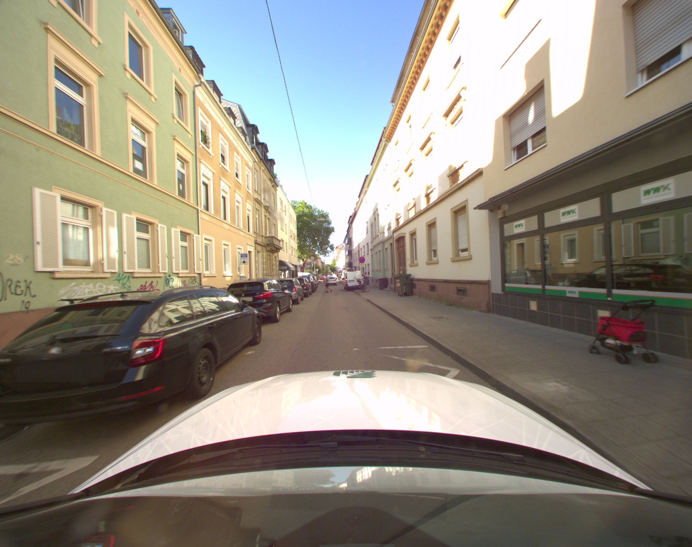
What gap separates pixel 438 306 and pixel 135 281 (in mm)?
10948

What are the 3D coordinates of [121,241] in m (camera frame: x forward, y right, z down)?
(8.25, -7.29, -0.95)

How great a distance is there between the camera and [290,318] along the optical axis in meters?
9.76

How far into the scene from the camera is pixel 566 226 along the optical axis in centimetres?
550

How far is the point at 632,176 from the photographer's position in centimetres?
428

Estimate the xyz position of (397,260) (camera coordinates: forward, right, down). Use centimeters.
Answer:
(1978, 355, -87)

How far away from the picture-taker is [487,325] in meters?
6.52

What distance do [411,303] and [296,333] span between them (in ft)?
21.5

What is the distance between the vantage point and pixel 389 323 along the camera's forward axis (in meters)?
8.25

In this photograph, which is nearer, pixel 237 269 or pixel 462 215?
pixel 462 215

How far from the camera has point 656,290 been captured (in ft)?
13.4

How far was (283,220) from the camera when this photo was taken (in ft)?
122

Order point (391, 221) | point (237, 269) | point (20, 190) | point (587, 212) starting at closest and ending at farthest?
point (587, 212)
point (20, 190)
point (237, 269)
point (391, 221)

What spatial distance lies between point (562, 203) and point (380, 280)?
17.3 meters

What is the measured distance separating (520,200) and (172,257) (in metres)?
12.6

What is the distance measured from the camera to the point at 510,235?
7.26 meters

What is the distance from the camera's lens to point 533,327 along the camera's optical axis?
603 centimetres

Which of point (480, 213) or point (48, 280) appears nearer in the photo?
point (48, 280)

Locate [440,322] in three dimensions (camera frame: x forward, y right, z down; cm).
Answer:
(735, 255, 141)

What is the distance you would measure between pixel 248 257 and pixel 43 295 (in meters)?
11.9

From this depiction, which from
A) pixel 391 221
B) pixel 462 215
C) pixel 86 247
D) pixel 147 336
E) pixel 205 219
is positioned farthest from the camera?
pixel 391 221

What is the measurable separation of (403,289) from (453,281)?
16.9 feet

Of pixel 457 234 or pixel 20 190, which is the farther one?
pixel 457 234
